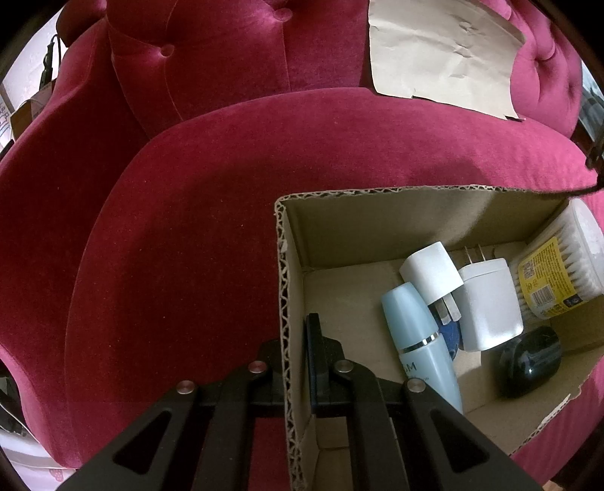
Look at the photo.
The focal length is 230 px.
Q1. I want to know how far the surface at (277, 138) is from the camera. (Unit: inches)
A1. 8.6 inches.

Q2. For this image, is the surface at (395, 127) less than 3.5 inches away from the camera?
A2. No.

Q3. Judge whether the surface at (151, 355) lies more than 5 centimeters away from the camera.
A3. Yes.

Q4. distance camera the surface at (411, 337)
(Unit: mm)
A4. 101 millimeters.

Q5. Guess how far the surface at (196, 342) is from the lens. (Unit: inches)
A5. 5.3 inches.

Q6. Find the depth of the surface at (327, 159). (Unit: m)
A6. 0.192 meters.

